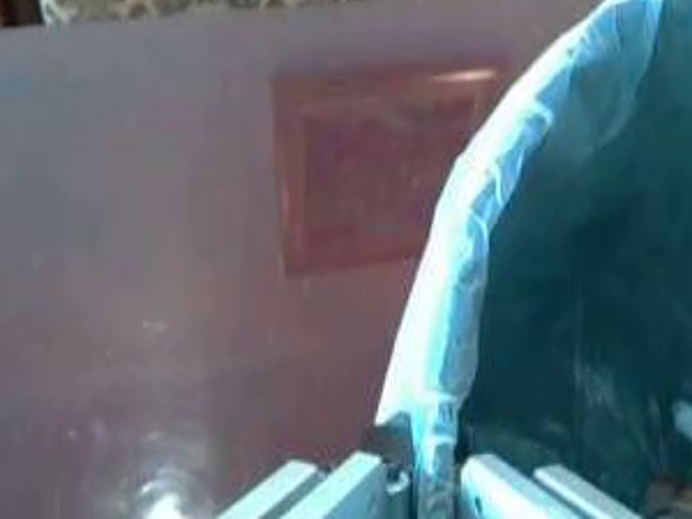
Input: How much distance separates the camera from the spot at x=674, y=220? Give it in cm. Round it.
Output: 31 cm
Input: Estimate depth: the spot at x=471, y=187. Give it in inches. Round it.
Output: 8 in
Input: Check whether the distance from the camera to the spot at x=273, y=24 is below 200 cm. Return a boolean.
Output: true
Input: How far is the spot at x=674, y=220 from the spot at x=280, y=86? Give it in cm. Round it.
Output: 53 cm
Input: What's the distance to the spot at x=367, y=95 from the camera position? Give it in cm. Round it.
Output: 77 cm
